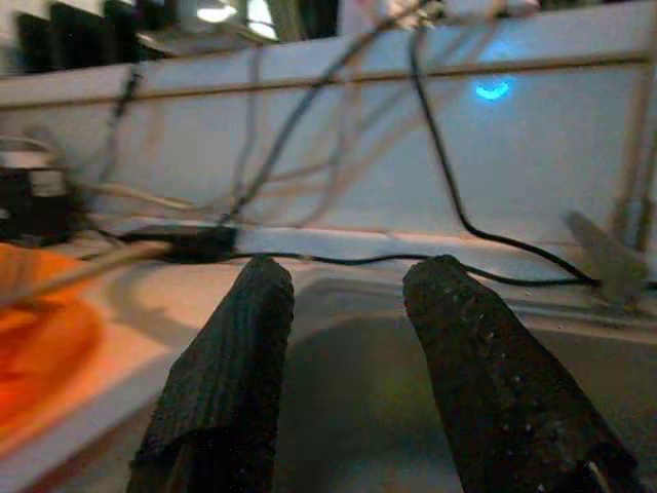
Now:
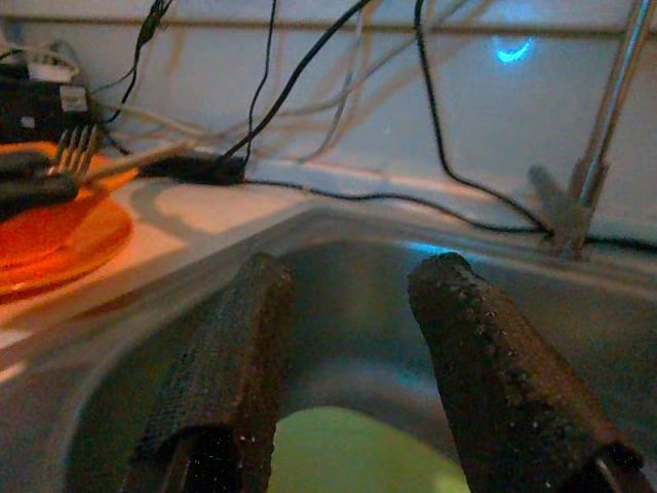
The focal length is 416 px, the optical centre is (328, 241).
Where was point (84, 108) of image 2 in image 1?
[60, 192]
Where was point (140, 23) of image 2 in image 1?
[117, 100]
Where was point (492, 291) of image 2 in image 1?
on the gripper
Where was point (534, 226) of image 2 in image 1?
[574, 277]
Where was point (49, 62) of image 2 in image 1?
[23, 148]
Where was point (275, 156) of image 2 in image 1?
[268, 224]
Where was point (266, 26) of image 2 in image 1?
[247, 90]
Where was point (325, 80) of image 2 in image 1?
[316, 139]
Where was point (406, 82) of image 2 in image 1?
[403, 133]
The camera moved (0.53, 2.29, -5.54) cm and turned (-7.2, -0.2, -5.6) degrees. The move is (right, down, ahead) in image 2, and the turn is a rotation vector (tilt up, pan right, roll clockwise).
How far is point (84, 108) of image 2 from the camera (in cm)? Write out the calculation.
Same point in image 1: (60, 192)
Lens distortion: small
Corrected for the turn = (60, 192) rotated by (7.2, 0.2, 5.6) degrees = (64, 111)
Shift in x = 64 − 84 = -20 px
Pixels from centre = 64 − 328 = -264 px
Depth = (focal length × move right − pixels from centre × move ahead) / shift = (416 × 0.53 − (-264) × (-5.54)) / (-20) = (220.48 − 1462.56) / (-20) = -1242.08 / (-20) = 62.1 cm
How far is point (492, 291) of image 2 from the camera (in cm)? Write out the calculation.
Same point in image 1: it moves with the camera, so can't triangulate
Depth ≈ 8.0 cm
